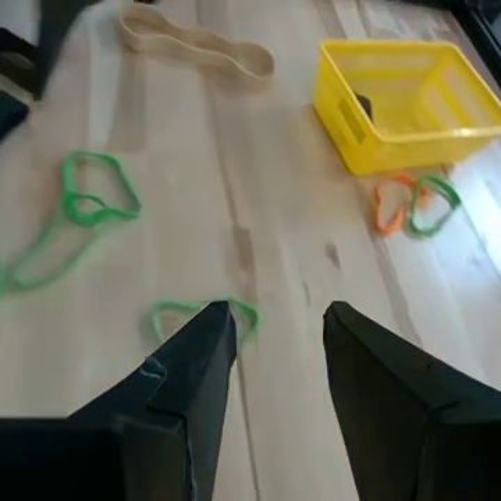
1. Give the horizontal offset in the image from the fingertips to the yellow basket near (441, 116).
right 18.2 cm
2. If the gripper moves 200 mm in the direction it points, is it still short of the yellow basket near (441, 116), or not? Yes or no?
yes
